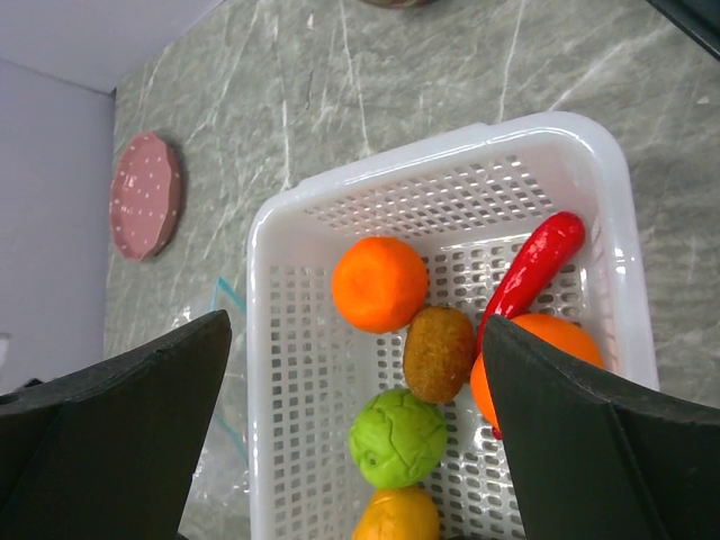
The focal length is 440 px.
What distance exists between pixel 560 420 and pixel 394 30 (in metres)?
0.404

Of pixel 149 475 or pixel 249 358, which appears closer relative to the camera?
pixel 149 475

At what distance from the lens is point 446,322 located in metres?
0.303

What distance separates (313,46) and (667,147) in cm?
35.7

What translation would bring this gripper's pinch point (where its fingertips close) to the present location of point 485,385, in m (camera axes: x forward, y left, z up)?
(0.109, -0.074, -0.050)

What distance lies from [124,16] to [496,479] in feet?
2.423

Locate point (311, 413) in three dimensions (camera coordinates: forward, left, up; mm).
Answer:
(346, 45, -114)

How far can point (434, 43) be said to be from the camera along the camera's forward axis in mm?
377

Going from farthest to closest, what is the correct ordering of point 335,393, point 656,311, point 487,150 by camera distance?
point 335,393
point 656,311
point 487,150

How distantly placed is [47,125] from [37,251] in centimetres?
21.8

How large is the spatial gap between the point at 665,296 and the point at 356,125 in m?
0.296

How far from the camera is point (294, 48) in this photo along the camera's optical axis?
1.613 feet

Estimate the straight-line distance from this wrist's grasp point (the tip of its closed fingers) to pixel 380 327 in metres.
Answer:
0.186

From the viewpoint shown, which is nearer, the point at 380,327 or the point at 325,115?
the point at 380,327

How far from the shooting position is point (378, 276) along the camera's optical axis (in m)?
0.320

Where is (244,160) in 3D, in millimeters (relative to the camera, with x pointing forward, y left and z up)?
(536, 151, 130)

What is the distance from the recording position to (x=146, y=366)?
0.318 feet

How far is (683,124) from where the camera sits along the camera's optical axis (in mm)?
262

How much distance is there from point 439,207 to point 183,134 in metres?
0.478

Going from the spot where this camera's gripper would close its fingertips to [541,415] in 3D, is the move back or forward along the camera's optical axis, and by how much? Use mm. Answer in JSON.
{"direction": "back", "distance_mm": 53}

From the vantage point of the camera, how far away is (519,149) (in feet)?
0.739

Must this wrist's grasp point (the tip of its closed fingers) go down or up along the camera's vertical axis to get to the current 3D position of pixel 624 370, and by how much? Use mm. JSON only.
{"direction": "down", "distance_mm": 25}

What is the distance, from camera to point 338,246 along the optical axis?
0.369 metres

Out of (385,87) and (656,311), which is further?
(385,87)

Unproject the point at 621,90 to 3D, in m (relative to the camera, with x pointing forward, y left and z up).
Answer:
(0.284, -0.164, 0.115)

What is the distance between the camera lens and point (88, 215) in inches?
30.89

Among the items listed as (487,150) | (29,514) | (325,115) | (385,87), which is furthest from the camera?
(325,115)
